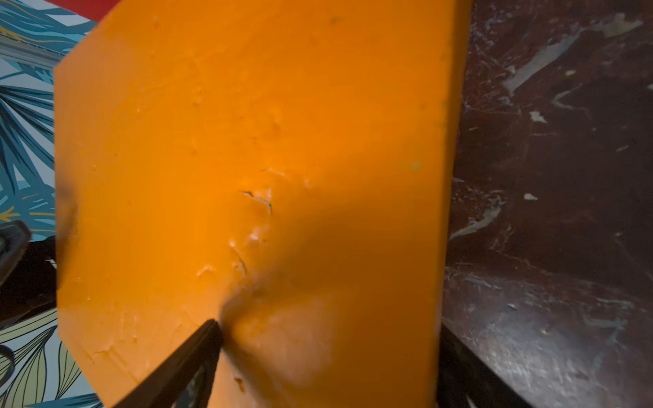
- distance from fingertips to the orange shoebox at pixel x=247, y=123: 8.4 cm
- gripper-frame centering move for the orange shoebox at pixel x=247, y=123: left: 2.9 cm / up: 7.3 cm
